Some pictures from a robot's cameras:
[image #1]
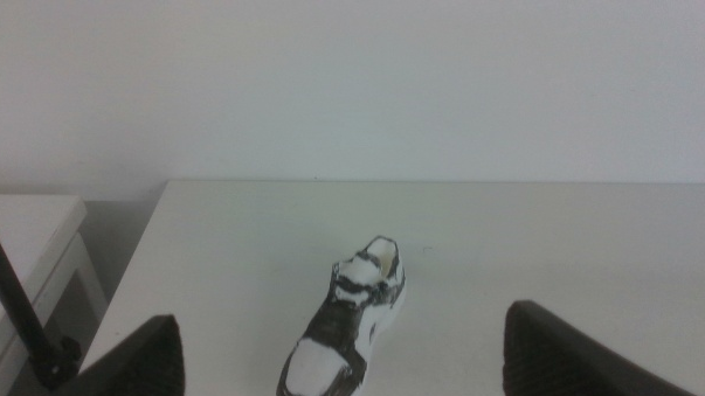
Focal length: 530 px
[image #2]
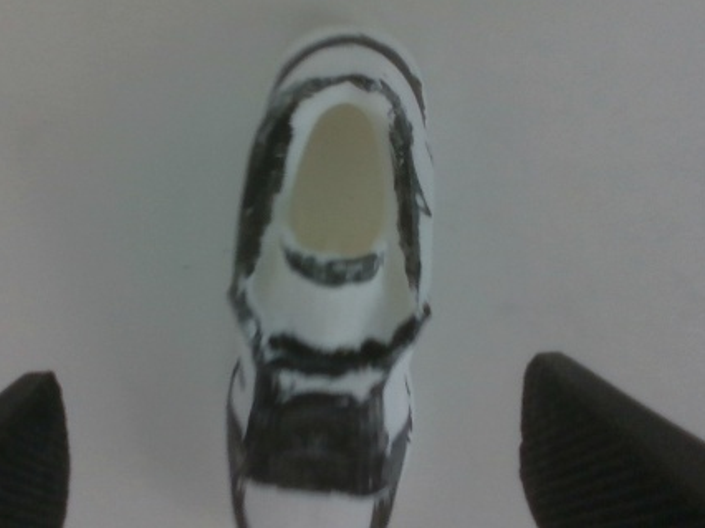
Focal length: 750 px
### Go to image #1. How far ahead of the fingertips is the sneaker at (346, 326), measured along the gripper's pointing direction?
21.7 centimeters

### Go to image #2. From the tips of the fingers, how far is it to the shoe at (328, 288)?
6.2 centimeters

